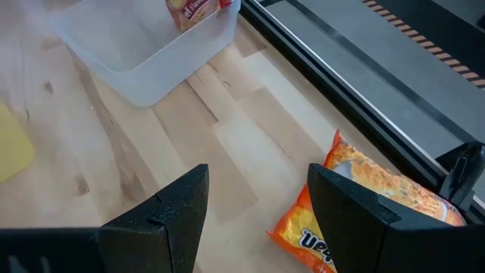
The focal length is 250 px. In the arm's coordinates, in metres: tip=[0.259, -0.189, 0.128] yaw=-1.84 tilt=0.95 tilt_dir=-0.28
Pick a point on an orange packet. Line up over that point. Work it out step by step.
Orange packet: at (385, 180)
Spot straight below the gripper: (250, 240)
Error right in the picture ≈ 0.111 m
Error up in the picture ≈ 0.039 m
Picture right, in the arm's axes = (cos(yaw), sin(yaw)) = (cos(-1.84), sin(-1.84)) = (-0.266, -0.964)
Picture up, in the arm's axes = (-sin(yaw), cos(yaw)) = (0.964, -0.266)
Move = error right × picture right + error up × picture up = 0.111 × (-0.266, -0.964) + 0.039 × (0.964, -0.266) = (0.008, -0.117) m
Target = tip + move = (0.259, -0.189) + (0.008, -0.117) = (0.267, -0.306) m
Distance to move = √(0.008² + (-0.117)²) = 0.117 m
Lined up before moving (within 0.02 m)? 0.117 ≥ 0.02, so no
